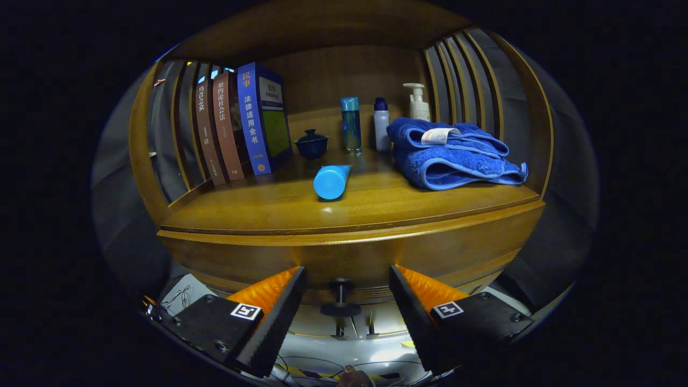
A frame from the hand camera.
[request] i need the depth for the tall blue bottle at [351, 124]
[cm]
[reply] ~36.7 centimetres
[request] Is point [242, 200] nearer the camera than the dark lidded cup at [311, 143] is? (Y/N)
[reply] Y
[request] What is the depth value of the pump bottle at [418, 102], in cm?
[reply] ~31.4 centimetres
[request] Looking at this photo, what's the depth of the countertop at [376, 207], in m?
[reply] ~0.162 metres
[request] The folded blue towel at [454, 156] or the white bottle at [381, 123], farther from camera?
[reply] the white bottle
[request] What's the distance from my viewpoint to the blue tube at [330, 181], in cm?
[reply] ~17.6 centimetres
